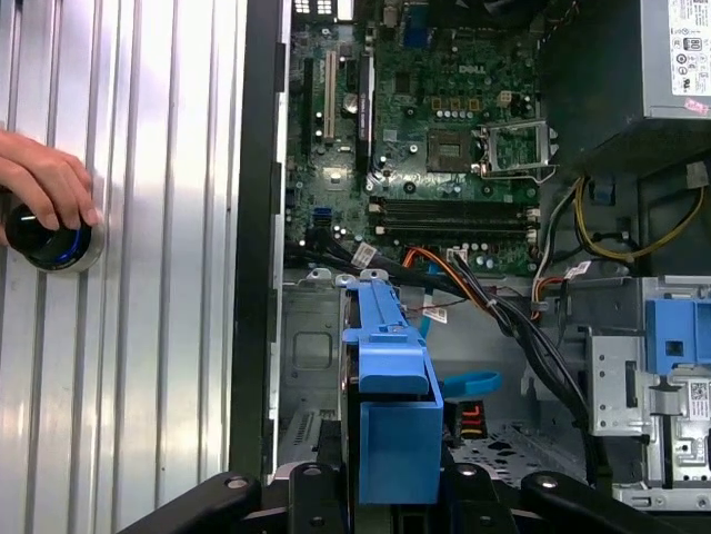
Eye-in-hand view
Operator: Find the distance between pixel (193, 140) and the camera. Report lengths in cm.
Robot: The camera's distance to pixel (193, 140) comes out to 44.0 centimeters.
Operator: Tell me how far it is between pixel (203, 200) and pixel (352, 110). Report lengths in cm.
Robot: The distance separating pixel (203, 200) and pixel (352, 110) is roughly 17.0 centimeters.
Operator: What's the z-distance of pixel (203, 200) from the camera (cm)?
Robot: The camera's distance to pixel (203, 200) comes out to 43.6 centimeters.
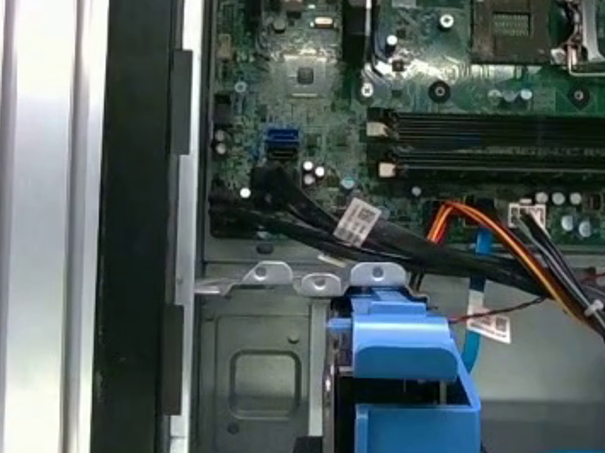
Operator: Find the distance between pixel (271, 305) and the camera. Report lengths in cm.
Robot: The camera's distance to pixel (271, 305) comes out to 36.5 centimeters.
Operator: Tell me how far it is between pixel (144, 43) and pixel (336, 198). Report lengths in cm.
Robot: The distance separating pixel (144, 43) and pixel (336, 198) is roughly 16.9 centimeters.
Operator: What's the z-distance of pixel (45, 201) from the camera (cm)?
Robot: The camera's distance to pixel (45, 201) comes out to 37.7 centimeters.
